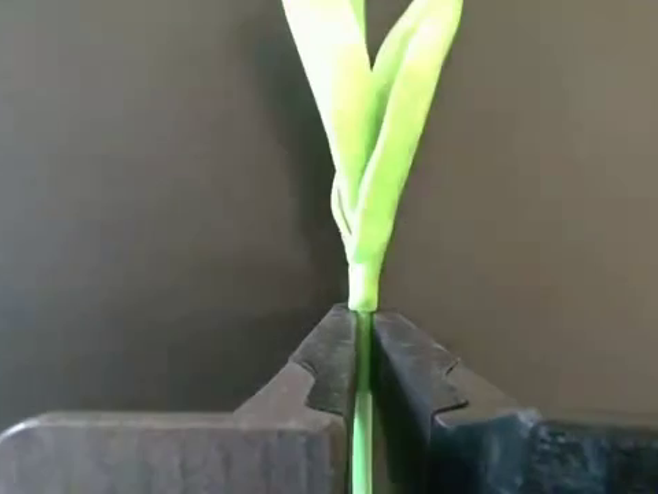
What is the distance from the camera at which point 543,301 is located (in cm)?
13.4

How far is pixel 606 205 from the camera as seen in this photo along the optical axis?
14.2cm

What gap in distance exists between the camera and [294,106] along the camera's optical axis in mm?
114

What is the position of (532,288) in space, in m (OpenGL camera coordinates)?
(0.061, -0.013, -0.133)

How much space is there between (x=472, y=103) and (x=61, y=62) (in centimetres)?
10.6

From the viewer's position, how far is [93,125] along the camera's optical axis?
0.10m

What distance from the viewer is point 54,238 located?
0.319 ft

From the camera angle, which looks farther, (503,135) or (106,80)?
(503,135)

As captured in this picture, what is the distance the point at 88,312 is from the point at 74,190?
0.03 meters

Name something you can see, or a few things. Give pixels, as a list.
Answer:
- tulip stem (361, 413)

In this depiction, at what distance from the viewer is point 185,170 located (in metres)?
0.11

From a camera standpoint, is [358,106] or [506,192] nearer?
[358,106]

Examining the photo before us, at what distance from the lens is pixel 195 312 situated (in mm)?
105

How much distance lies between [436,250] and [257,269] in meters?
0.05

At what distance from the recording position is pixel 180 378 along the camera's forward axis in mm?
104

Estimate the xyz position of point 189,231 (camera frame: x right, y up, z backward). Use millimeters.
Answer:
(-33, 4, -106)

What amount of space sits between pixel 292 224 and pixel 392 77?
0.138 feet

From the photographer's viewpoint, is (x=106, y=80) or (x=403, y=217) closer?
(x=106, y=80)
